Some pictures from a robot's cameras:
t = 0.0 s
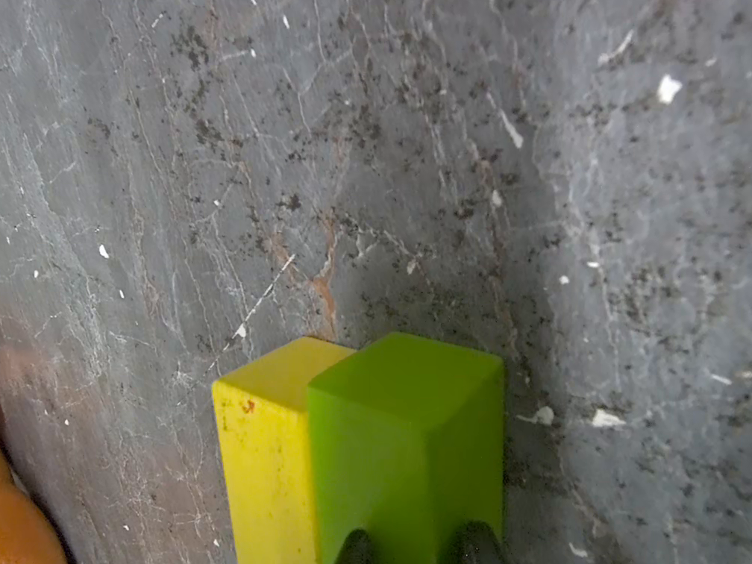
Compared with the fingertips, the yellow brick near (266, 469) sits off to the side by 0.03m left.
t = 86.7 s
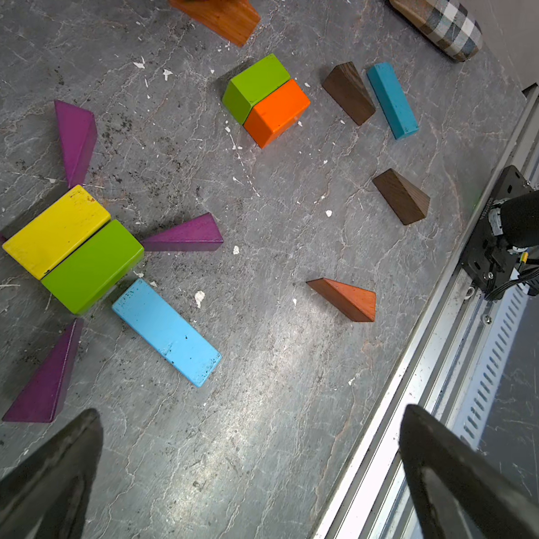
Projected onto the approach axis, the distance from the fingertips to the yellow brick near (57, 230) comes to 0.12m.
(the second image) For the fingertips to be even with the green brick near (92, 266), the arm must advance 0.11m.
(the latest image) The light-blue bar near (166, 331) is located 0.14m from the end effector's fingertips.
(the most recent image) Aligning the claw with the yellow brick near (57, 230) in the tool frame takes 0.13m left and 0.01m up.
